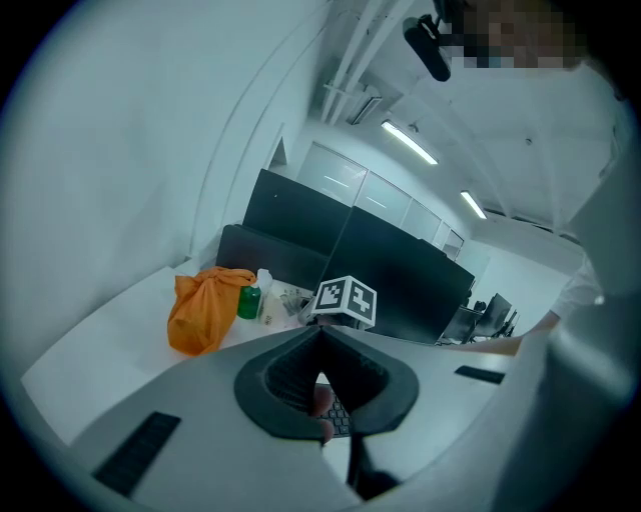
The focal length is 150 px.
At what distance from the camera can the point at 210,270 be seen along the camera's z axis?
13.33 inches

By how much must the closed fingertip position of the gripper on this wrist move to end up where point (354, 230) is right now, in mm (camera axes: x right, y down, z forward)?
(74, -108, 241)

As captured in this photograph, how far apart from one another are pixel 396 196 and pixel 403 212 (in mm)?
392

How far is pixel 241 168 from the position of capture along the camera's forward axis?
0.886m

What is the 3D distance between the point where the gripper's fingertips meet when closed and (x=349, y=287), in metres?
0.126

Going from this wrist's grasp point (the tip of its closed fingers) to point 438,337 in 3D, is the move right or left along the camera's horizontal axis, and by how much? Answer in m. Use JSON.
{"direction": "right", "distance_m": 0.457}

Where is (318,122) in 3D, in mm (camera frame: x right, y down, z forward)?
(-4, -2395, 2258)

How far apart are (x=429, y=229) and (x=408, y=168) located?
60.78 inches

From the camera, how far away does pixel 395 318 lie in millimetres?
417

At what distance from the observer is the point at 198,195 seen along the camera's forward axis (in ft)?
1.865

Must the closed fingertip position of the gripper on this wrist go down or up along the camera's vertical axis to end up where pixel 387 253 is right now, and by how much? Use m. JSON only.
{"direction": "up", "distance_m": 0.054}

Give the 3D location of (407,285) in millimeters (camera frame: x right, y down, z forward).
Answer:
(250, 91, 392)

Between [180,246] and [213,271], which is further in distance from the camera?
[180,246]

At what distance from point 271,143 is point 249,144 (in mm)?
496

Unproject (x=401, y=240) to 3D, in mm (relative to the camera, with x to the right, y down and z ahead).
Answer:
(210, -34, 362)

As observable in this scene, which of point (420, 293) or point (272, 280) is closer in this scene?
point (420, 293)

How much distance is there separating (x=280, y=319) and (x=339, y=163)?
2873mm

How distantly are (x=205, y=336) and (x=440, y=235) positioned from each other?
181.05 inches

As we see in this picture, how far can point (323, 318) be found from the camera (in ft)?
0.805

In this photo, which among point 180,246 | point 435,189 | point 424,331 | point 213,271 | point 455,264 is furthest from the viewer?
point 435,189

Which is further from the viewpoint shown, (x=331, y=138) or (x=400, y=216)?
(x=400, y=216)

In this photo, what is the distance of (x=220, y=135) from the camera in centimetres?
51.1

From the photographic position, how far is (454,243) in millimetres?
3483

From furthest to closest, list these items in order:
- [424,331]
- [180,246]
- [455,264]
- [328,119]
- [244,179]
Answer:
1. [328,119]
2. [244,179]
3. [180,246]
4. [424,331]
5. [455,264]

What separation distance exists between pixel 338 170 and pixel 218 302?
9.467 ft

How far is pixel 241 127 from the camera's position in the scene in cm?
63.0

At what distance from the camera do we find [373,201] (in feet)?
9.366
